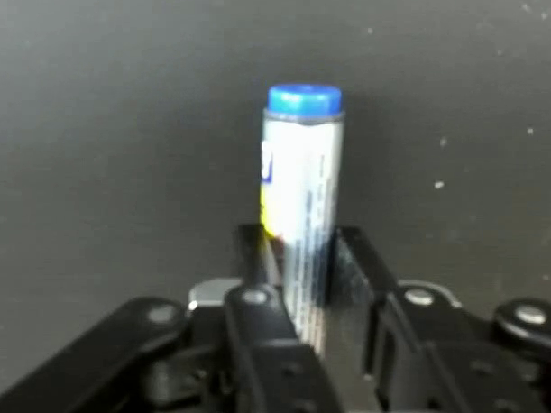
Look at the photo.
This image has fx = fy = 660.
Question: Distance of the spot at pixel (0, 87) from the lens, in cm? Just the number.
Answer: 18

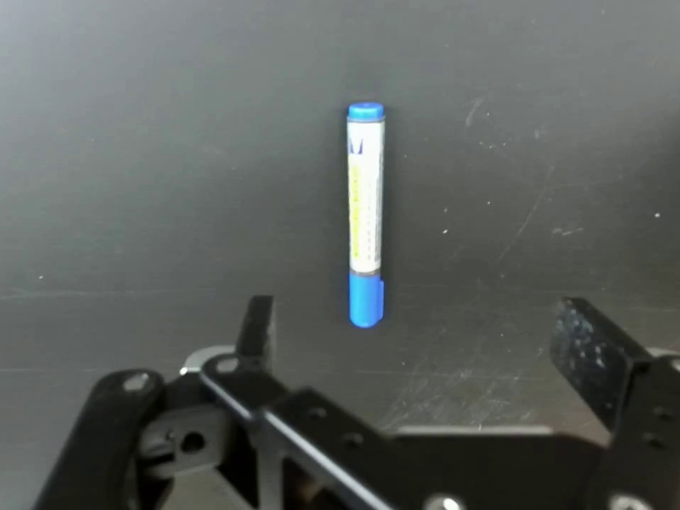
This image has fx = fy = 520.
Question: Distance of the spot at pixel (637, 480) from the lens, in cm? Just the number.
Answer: 8

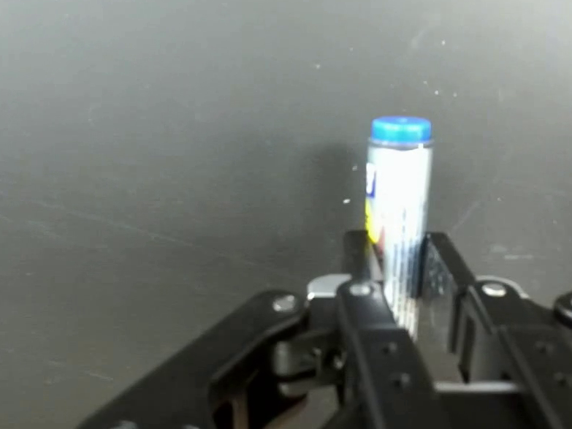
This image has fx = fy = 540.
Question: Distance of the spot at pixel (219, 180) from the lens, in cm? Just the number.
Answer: 20

